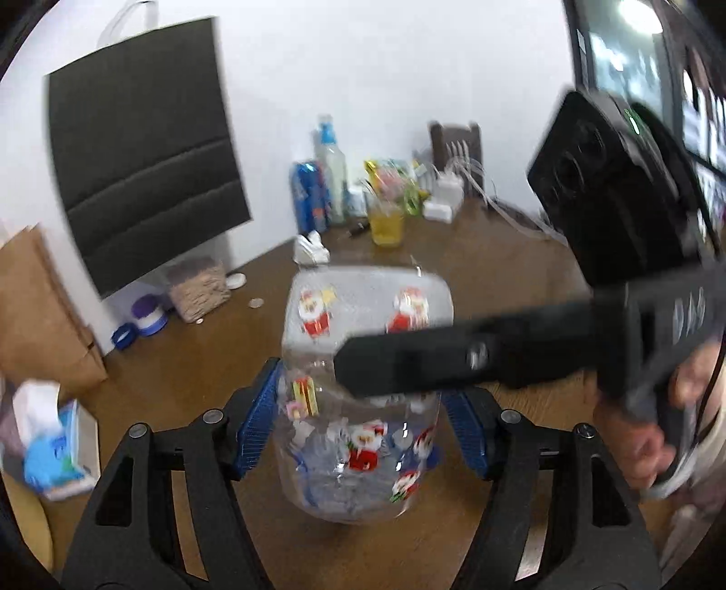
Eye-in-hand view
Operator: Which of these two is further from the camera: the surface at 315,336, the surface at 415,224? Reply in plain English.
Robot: The surface at 415,224, I'd say.
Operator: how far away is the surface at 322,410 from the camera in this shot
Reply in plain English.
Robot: The camera is 8.7 cm from the surface at 322,410.
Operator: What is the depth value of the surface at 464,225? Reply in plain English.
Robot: It's 61.4 cm away.
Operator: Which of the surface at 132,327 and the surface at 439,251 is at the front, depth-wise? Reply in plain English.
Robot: The surface at 132,327 is the nearer one.
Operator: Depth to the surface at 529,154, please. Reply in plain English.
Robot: 105.6 cm.
